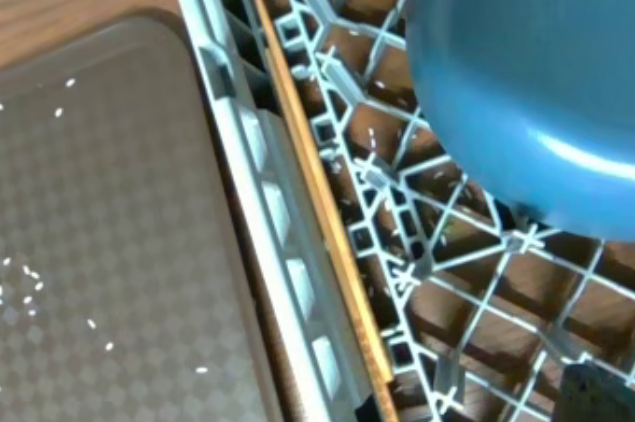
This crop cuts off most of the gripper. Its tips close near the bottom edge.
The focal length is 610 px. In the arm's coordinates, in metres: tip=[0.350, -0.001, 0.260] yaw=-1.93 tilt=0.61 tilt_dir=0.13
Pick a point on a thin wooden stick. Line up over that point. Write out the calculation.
Thin wooden stick: at (357, 303)
Going straight down, the gripper lands at: (415, 305)
Gap right in the image ≈ -0.029 m
Gap up in the image ≈ 0.002 m
Image right, in the arm's axes = (cos(yaw), sin(yaw)) = (cos(-1.93), sin(-1.93)) = (-0.352, -0.936)
Image up, in the arm's axes = (-sin(yaw), cos(yaw)) = (0.936, -0.352)
Move = gap right * image right + gap up * image up = -0.029 * (-0.352, -0.936) + 0.002 * (0.936, -0.352) = (0.012, 0.026) m
Target = tip + move = (0.350, -0.001) + (0.012, 0.026) = (0.362, 0.025) m
Length of the move = sqrt(0.012^2 + 0.026^2) = 0.029 m
Lined up already (within 0.02 m)? 0.029 >= 0.02, so no
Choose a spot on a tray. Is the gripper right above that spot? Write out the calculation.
Tray: at (58, 282)
Going straight down, the gripper lands at: (415, 305)
Gap right in the image ≈ -0.240 m
Gap up in the image ≈ 0.008 m
Image right, in the arm's axes = (cos(yaw), sin(yaw)) = (cos(-1.93), sin(-1.93)) = (-0.352, -0.936)
Image up, in the arm's axes = (-sin(yaw), cos(yaw)) = (0.936, -0.352)
Move = gap right * image right + gap up * image up = -0.240 * (-0.352, -0.936) + 0.008 * (0.936, -0.352) = (0.092, 0.222) m
Target = tip + move = (0.350, -0.001) + (0.092, 0.222) = (0.442, 0.221) m
Length of the move = sqrt(0.092^2 + 0.222^2) = 0.240 m
Lined up (within 0.02 m)? 0.240 >= 0.02, so no
